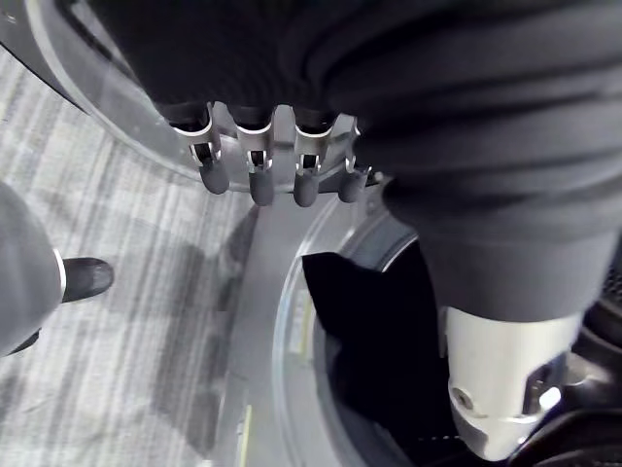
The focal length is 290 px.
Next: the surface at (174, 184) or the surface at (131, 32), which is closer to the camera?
The surface at (131, 32).

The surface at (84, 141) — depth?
19.9 inches.

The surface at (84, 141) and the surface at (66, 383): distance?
15.5 inches.

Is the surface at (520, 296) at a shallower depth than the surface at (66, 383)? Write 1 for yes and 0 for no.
1

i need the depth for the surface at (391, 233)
14.6 inches.

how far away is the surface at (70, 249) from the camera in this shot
18.8 inches.

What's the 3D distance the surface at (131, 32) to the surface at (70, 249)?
21.4 inches.

